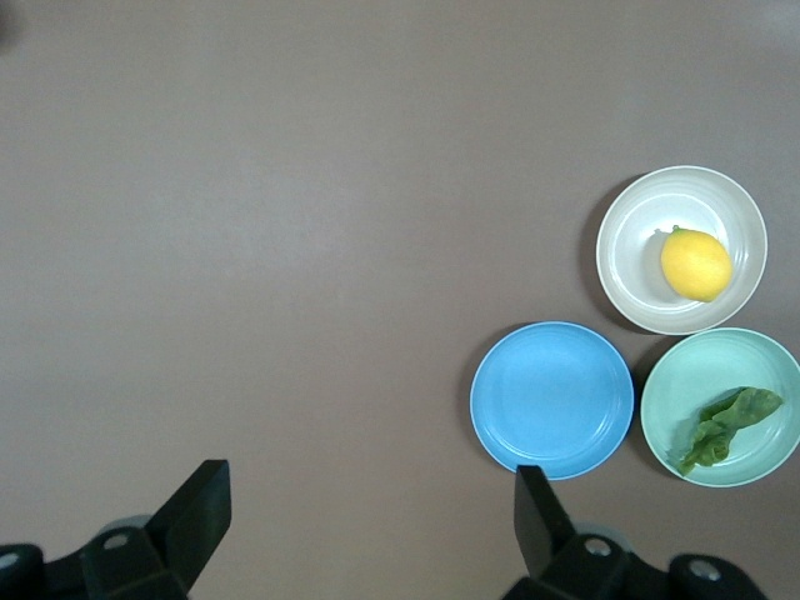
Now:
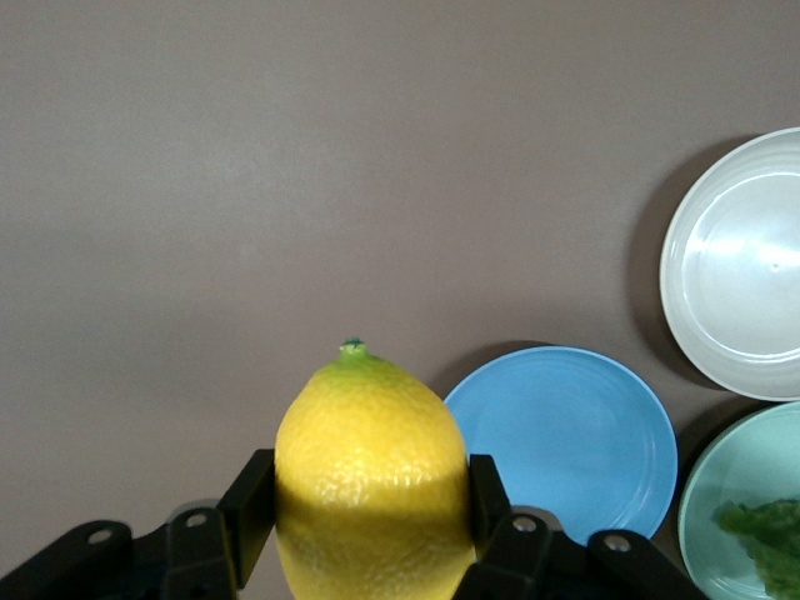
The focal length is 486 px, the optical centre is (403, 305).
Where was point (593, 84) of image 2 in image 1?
[537, 160]
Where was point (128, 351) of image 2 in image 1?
[277, 369]
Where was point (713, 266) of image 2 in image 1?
[632, 257]
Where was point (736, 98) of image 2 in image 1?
[626, 153]
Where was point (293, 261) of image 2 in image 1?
[371, 297]
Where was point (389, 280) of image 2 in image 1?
[432, 298]
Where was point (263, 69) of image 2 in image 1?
[337, 185]
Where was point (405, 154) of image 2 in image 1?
[430, 221]
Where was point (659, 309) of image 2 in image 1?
[601, 289]
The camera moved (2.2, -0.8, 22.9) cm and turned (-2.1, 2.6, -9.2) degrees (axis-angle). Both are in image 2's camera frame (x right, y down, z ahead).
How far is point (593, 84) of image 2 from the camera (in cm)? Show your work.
Match in image 1: (537, 160)
Lens distortion: small
Without the rotation = (537, 160) rotated by (2.1, -2.6, 9.2) degrees = (538, 164)
Disparity in y = 164 - 84 = 80 px
Pixels from centre = 164 - 305 = -141 px
Depth = (focal length · move down - pixels from centre · move ahead) / disparity = (486 · (-0.8) - (-141) · 22.9) / 80 = (-388.8 - (-3228.9)) / 80 = 2840.1 / 80 = 35.5 cm
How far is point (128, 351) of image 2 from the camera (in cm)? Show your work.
Match in image 1: (277, 369)
Lens distortion: small
Without the rotation = (277, 369) rotated by (2.1, -2.6, 9.2) degrees = (246, 329)
Disparity in x = 246 - 128 = 118 px
Pixels from centre = 246 - 403 = -157 px
Depth = (focal length · move right - pixels from centre · move ahead) / disparity = (486 · 2.2 - (-157) · 22.9) / 118 = (1069.2 - (-3595.3)) / 118 = 4664.5 / 118 = 39.5 cm
